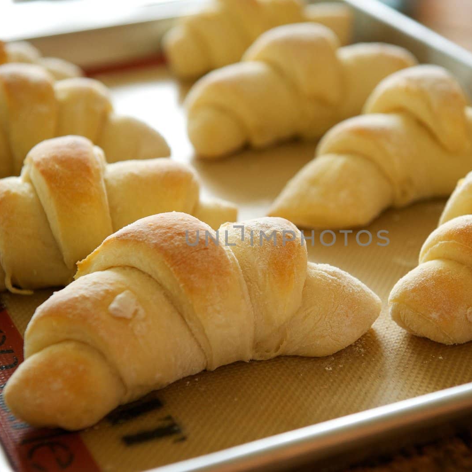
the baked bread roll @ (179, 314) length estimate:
5 inches
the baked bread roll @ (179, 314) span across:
2 inches
